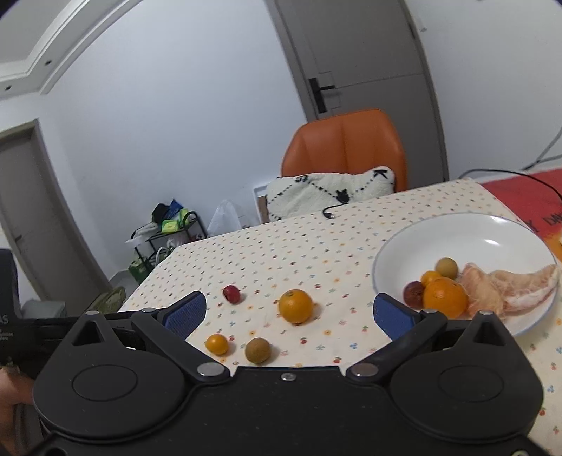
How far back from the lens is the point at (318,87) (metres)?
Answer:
1.493
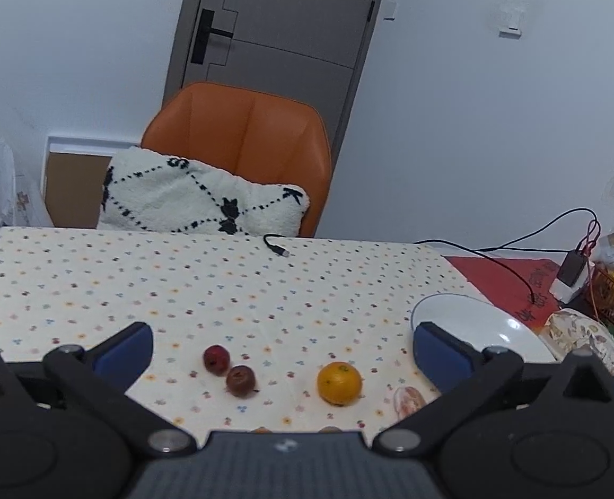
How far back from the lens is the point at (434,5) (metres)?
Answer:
1.322
